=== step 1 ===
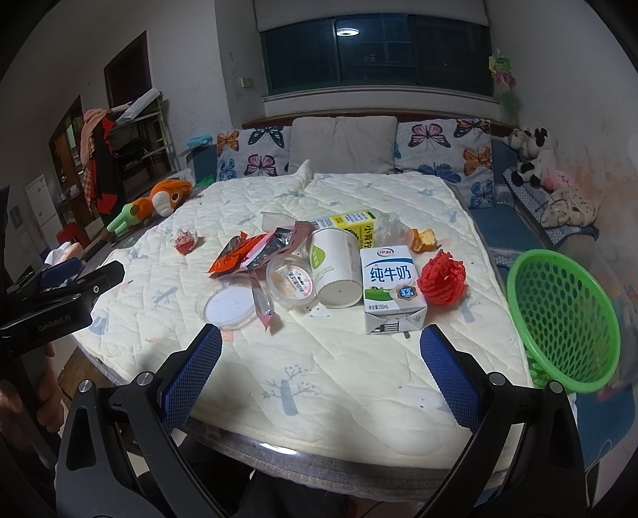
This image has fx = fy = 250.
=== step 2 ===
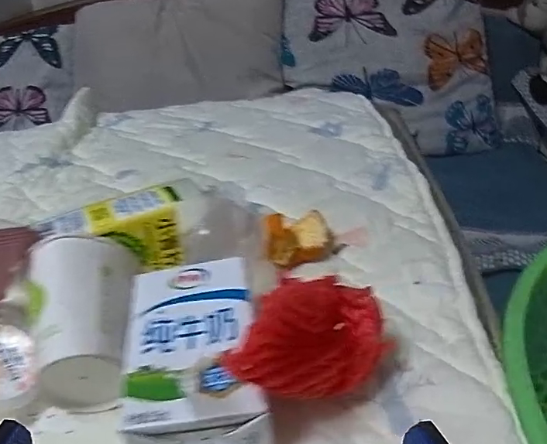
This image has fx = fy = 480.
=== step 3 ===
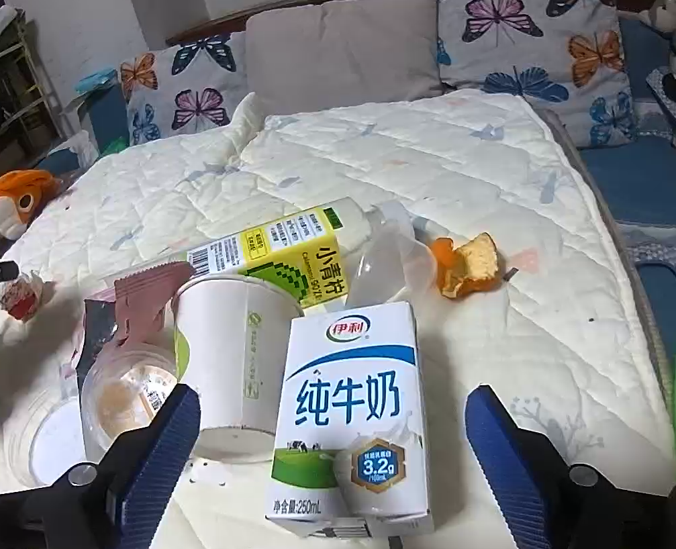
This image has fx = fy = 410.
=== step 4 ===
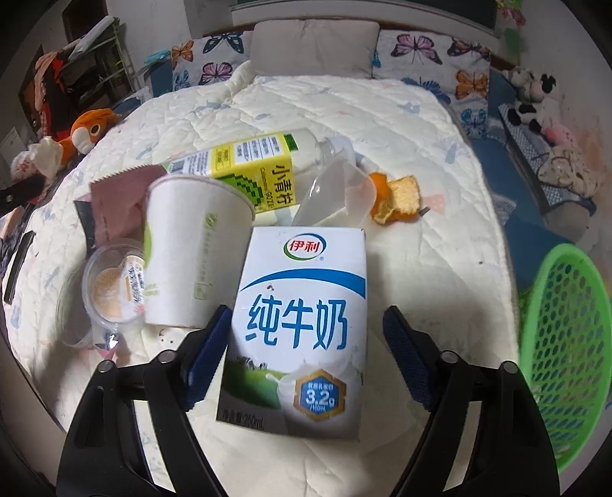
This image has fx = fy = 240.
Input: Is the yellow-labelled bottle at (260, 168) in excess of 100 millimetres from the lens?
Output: yes
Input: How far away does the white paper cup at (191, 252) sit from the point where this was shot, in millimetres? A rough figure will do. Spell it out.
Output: one hundred nine millimetres
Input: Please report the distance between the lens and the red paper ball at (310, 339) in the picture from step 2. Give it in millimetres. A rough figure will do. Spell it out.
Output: two hundred millimetres
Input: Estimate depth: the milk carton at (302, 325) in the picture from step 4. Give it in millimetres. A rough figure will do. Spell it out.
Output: ninety-nine millimetres
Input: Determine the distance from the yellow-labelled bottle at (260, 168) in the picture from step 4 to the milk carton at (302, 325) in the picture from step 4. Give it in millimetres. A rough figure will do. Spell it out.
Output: one hundred nine millimetres
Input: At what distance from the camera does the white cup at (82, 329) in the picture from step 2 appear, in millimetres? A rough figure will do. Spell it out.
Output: two hundred thirteen millimetres
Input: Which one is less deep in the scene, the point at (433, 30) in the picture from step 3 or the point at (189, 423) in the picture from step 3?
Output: the point at (189, 423) in the picture from step 3
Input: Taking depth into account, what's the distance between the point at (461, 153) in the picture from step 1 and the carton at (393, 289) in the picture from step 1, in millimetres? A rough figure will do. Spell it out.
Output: one thousand one hundred forty-nine millimetres
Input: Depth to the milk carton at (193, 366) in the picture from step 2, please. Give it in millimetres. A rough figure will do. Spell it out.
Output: two hundred four millimetres
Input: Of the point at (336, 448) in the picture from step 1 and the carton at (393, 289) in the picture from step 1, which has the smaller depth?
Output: the point at (336, 448) in the picture from step 1
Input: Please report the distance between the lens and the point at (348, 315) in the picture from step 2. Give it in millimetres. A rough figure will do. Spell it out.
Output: two hundred twenty-three millimetres
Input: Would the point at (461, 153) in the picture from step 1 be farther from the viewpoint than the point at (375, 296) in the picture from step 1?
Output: yes
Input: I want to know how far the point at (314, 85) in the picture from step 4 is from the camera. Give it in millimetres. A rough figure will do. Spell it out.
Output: three hundred sixty millimetres
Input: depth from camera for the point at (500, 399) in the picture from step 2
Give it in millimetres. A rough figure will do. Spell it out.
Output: two hundred twenty-two millimetres
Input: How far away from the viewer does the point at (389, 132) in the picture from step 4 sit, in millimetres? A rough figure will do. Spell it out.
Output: two hundred fifty-six millimetres
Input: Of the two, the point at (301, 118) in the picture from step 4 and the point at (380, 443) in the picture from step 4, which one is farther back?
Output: the point at (301, 118) in the picture from step 4
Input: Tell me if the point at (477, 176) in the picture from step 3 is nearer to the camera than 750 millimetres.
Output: yes
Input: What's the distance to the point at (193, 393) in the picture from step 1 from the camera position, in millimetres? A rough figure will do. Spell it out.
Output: seventy-seven millimetres
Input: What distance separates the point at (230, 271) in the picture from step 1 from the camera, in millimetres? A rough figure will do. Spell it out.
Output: three hundred forty millimetres
